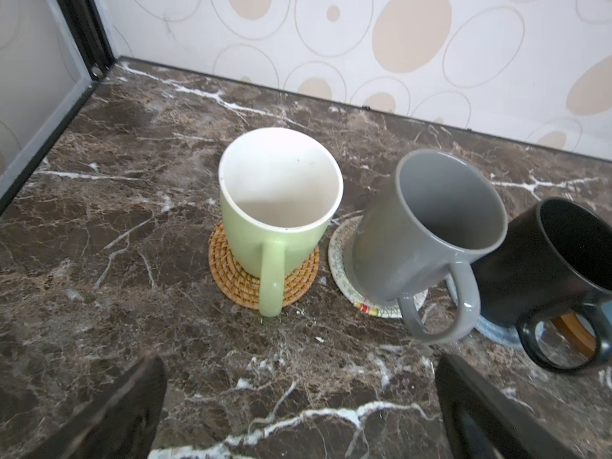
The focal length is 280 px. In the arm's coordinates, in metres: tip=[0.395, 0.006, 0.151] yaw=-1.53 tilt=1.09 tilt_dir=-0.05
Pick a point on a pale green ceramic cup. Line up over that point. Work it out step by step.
Pale green ceramic cup: at (279, 173)
Going straight down, the gripper lands at: (265, 402)
Error right in the picture ≈ -0.005 m (measured in the arm's xy plane; from this camera angle, the point appears right of the landing spot)
Error up in the picture ≈ 0.146 m
Picture right, in the arm's axes = (cos(yaw), sin(yaw)) = (cos(-1.53), sin(-1.53)) = (0.041, -0.999)
Picture up, in the arm's axes = (-sin(yaw), cos(yaw)) = (0.999, 0.041)
Move = error right × picture right + error up × picture up = -0.005 × (0.041, -0.999) + 0.146 × (0.999, 0.041) = (0.146, 0.011) m
Goal = tip + move = (0.395, 0.006) + (0.146, 0.011) = (0.541, 0.017) m
Length of the move = √(0.146² + 0.011²) = 0.146 m
Lined up already (within 0.02 m)? 0.146 ≥ 0.02, so no
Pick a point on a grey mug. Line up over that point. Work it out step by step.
Grey mug: at (434, 219)
Going straight down, the gripper lands at: (265, 402)
Error right in the picture ≈ 0.134 m
Error up in the picture ≈ 0.124 m
Picture right, in the arm's axes = (cos(yaw), sin(yaw)) = (cos(-1.53), sin(-1.53)) = (0.041, -0.999)
Picture up, in the arm's axes = (-sin(yaw), cos(yaw)) = (0.999, 0.041)
Move = error right × picture right + error up × picture up = 0.134 × (0.041, -0.999) + 0.124 × (0.999, 0.041) = (0.129, -0.129) m
Goal = tip + move = (0.395, 0.006) + (0.129, -0.129) = (0.524, -0.123) m
Length of the move = √(0.129² + (-0.129)²) = 0.182 m
Lined up already (within 0.02 m)? 0.182 ≥ 0.02, so no
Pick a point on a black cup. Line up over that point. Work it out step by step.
Black cup: at (563, 265)
Going straight down, the gripper lands at: (265, 402)
Error right in the picture ≈ 0.203 m
Error up in the picture ≈ 0.074 m
Picture right, in the arm's axes = (cos(yaw), sin(yaw)) = (cos(-1.53), sin(-1.53)) = (0.041, -0.999)
Picture up, in the arm's axes = (-sin(yaw), cos(yaw)) = (0.999, 0.041)
Move = error right × picture right + error up × picture up = 0.203 × (0.041, -0.999) + 0.074 × (0.999, 0.041) = (0.082, -0.200) m
Goal = tip + move = (0.395, 0.006) + (0.082, -0.200) = (0.477, -0.194) m
Length of the move = √(0.082² + (-0.200)²) = 0.216 m
Lined up already (within 0.02 m)? 0.216 ≥ 0.02, so no
